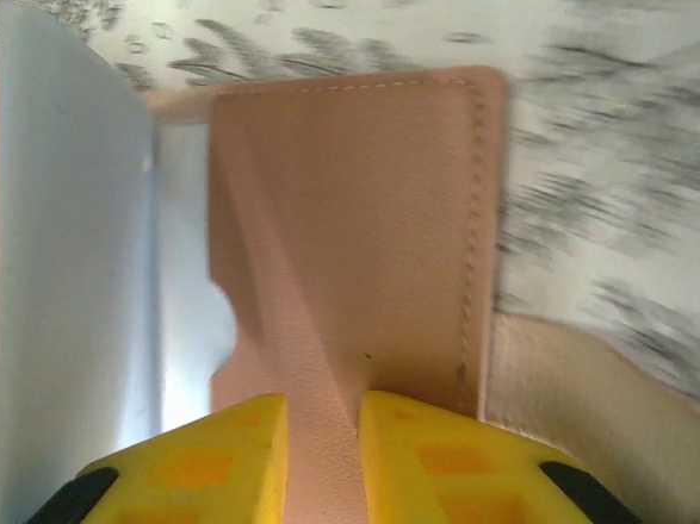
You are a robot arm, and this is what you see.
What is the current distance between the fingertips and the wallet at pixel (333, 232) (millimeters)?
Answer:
roughly 37 millimeters
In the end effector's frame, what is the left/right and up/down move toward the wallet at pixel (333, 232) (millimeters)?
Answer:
right: 1 millimeter, up: 33 millimeters
